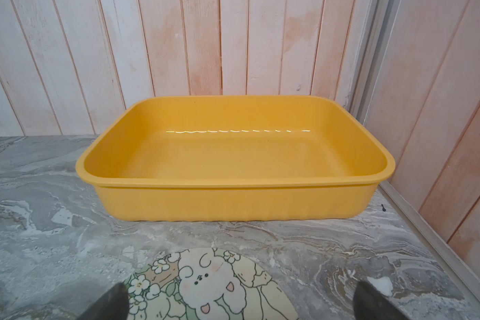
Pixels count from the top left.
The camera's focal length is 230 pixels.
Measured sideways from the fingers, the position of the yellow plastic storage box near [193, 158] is 3.5 inches to the left.
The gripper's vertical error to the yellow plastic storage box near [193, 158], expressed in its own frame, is 3.0 inches down.
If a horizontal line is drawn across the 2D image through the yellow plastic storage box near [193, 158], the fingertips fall below it.
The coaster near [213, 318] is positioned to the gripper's left.
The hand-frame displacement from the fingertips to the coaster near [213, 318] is 1.1 inches to the left, 4.2 inches down and 2.2 inches forward.
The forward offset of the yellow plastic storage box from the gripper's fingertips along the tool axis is 11.3 inches.
